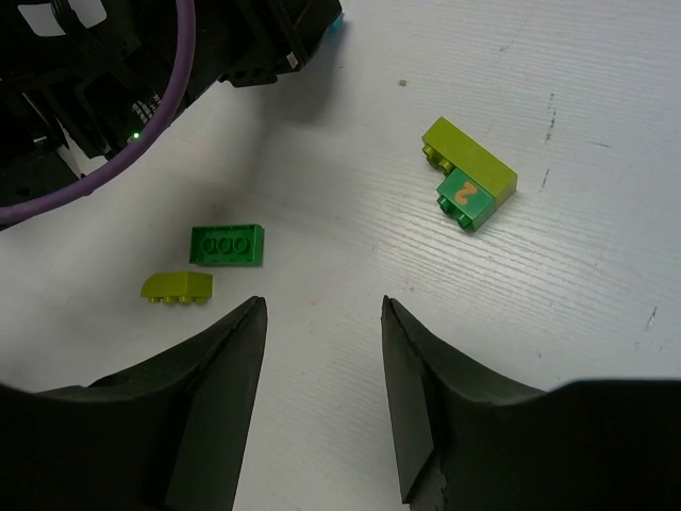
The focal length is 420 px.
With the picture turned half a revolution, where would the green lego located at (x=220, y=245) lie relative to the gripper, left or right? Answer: right
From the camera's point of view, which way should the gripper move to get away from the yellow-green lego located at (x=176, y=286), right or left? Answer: right
